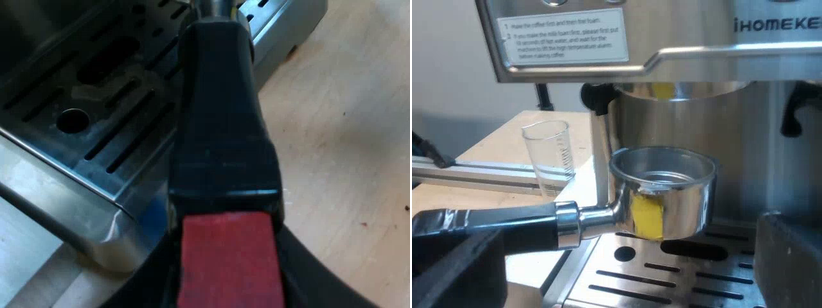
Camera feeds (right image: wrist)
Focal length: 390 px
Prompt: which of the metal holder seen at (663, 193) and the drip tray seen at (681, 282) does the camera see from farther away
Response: the drip tray

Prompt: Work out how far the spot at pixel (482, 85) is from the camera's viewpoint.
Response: 1.394 meters

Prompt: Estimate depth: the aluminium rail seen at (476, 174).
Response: 0.564 meters

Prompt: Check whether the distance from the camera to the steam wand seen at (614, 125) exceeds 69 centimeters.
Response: no

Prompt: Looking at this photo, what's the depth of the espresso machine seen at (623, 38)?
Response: 0.192 meters

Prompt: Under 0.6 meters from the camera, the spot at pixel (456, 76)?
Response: no

